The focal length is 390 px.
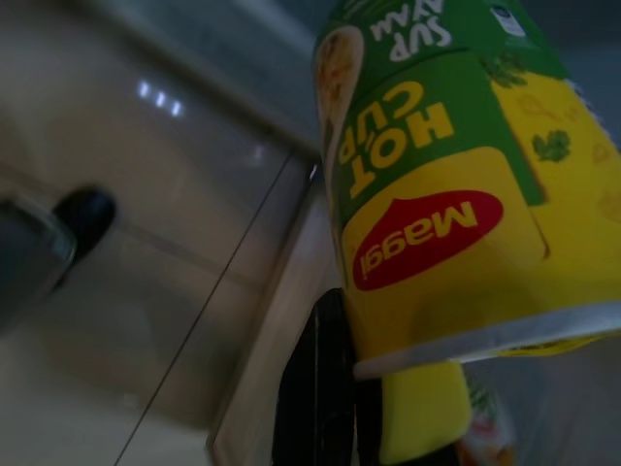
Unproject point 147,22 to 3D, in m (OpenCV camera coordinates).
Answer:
(-0.194, -0.245, 0.466)

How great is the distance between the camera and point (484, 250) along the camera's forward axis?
2.58 inches

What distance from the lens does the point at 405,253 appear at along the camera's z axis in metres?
0.070

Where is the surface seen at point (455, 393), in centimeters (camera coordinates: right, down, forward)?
(2.4, 2.8, 6.5)

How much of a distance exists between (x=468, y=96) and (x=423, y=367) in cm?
5.2

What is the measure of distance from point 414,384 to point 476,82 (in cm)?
5.9

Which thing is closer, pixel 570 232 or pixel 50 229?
pixel 570 232

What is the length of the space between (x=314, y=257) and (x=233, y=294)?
171 mm

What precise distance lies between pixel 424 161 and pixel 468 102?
0.015 meters

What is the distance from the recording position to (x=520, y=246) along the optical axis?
2.56 inches

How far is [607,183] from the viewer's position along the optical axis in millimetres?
69

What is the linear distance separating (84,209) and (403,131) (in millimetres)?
566

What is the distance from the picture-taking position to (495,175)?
0.068m

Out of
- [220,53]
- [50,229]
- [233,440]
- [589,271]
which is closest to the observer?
[589,271]

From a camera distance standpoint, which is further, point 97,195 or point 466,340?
point 97,195

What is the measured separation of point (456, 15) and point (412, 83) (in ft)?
0.071

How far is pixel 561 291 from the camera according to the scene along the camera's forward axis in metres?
0.063

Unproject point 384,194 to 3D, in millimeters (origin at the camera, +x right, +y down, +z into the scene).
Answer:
(15, -7, 78)

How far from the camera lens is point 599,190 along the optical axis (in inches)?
2.66

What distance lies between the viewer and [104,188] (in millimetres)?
555

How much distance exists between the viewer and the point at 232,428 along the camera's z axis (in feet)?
2.116

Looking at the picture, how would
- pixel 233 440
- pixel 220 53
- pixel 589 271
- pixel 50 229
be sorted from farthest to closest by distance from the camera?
pixel 233 440 > pixel 220 53 > pixel 50 229 > pixel 589 271

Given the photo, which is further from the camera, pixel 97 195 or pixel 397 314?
pixel 97 195
